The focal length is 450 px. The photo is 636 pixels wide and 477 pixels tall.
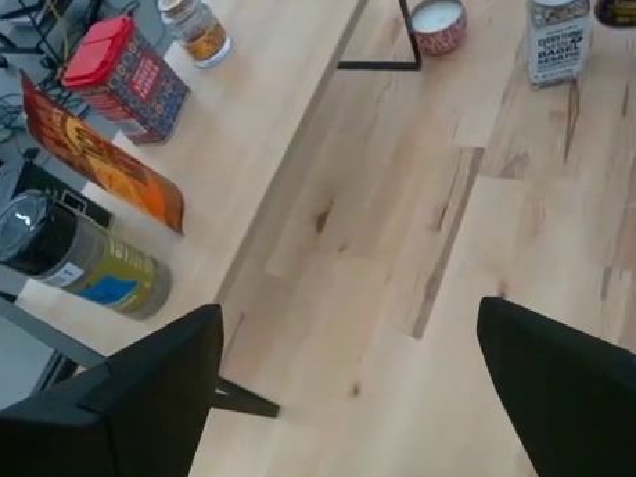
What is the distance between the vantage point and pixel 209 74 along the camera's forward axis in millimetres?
408

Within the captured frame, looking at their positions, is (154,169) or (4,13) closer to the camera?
(154,169)

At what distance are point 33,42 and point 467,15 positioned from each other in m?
2.761

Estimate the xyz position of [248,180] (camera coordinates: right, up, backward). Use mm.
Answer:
(-51, 42, -332)

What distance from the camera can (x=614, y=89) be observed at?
1.362 ft

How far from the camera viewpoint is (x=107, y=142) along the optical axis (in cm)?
31.0

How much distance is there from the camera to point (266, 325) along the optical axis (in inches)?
17.38

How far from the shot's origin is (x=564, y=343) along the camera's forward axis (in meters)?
0.082

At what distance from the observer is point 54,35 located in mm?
2439

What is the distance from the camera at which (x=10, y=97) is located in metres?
2.437

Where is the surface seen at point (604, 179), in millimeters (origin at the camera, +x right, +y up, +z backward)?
(242, 50, -383)

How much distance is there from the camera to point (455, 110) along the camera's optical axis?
47.0cm

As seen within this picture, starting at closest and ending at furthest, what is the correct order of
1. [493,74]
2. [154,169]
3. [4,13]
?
1. [154,169]
2. [493,74]
3. [4,13]

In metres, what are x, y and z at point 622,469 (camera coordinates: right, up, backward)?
(0.044, -0.034, -0.065)

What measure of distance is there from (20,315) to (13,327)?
1.718 metres

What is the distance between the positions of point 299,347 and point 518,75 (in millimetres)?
349

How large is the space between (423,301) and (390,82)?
26.6 centimetres

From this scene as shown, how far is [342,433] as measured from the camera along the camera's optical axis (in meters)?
0.370

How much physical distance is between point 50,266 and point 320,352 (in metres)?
0.241

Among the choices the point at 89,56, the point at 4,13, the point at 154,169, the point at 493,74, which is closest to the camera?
the point at 89,56

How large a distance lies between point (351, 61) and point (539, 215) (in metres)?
0.300

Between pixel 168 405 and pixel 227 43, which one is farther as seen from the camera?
pixel 227 43

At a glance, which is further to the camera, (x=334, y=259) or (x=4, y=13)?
(x=4, y=13)
